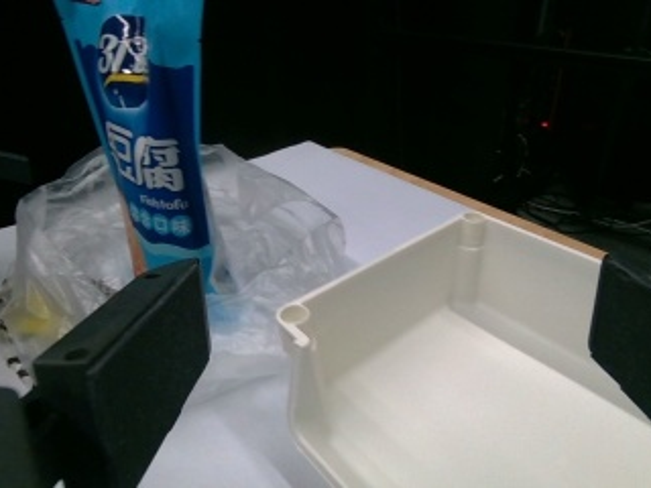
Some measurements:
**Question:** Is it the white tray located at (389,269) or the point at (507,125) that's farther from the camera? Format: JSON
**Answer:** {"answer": "point at (507,125)"}

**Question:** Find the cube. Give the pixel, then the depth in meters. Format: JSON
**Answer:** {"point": null, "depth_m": null}

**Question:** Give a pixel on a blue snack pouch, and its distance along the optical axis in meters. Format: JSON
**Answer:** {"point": [149, 153], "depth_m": 0.291}

